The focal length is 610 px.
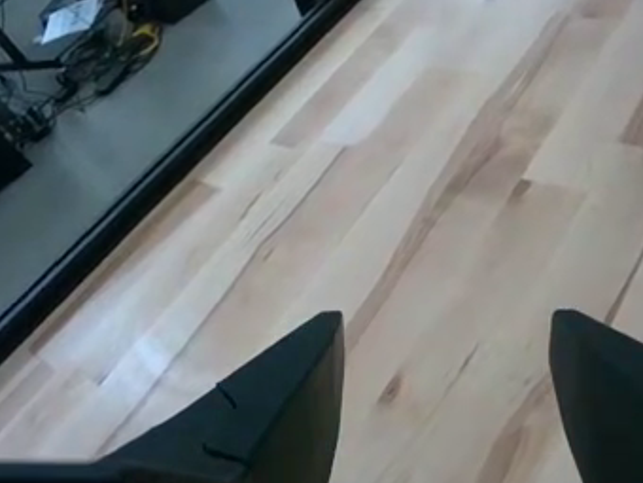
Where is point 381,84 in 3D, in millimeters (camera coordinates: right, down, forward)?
(50, -129, 497)

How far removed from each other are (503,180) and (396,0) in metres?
0.289

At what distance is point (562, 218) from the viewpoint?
0.333 meters

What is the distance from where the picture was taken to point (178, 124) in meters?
2.540

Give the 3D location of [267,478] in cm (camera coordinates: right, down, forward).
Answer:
(-0.5, 2.4, 6.4)

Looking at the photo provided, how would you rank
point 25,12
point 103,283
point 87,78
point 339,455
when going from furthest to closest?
point 25,12
point 87,78
point 103,283
point 339,455

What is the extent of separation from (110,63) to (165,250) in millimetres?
2954

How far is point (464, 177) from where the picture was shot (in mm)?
386

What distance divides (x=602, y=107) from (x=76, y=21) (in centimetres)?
344.1

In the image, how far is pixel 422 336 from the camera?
1.055ft

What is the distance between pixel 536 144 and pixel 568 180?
0.040 meters

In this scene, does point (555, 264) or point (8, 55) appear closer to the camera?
point (555, 264)

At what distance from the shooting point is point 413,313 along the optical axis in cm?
33.4

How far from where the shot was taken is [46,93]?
10.389 feet

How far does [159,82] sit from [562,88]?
2.701 meters

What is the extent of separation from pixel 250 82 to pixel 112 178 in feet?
6.677

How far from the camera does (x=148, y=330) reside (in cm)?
41.6

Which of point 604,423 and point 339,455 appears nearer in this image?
point 604,423

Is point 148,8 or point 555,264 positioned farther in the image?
point 148,8

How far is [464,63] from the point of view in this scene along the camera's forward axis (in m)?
0.468

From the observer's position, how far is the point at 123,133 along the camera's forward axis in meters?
2.664

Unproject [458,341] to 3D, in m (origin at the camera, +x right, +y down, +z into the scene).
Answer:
(0.071, 0.051, 0.311)

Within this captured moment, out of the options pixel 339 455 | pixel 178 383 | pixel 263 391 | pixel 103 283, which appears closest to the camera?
pixel 263 391
